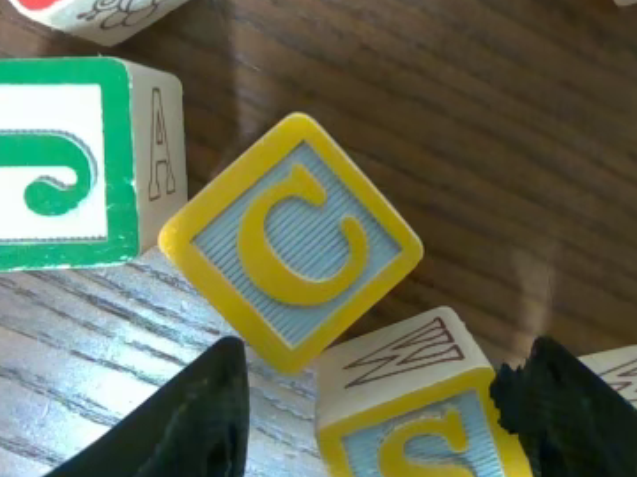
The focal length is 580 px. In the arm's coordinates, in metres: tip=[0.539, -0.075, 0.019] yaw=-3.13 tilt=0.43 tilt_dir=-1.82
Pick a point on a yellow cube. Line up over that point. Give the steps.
Yellow cube: at (289, 241)
Spot straight below the gripper: (375, 371)
Offset right in the picture: about -0.015 m
Offset up in the picture: about 0.022 m
Picture right, in the arm's axes = (cos(yaw), sin(yaw)) = (cos(-3.13), sin(-3.13)) = (-1.000, -0.012)
Picture up, in the arm's axes = (-sin(yaw), cos(yaw)) = (0.012, -1.000)
Move = offset right * picture right + offset up * picture up = -0.015 * (-1.000, -0.012) + 0.022 * (0.012, -1.000) = (0.015, -0.022) m
Goal = tip + move = (0.539, -0.075) + (0.015, -0.022) = (0.554, -0.097) m
Distance to move = sqrt(0.015^2 + (-0.022)^2) = 0.027 m
Lined up already (within 0.02 m)? 0.027 >= 0.02, so no
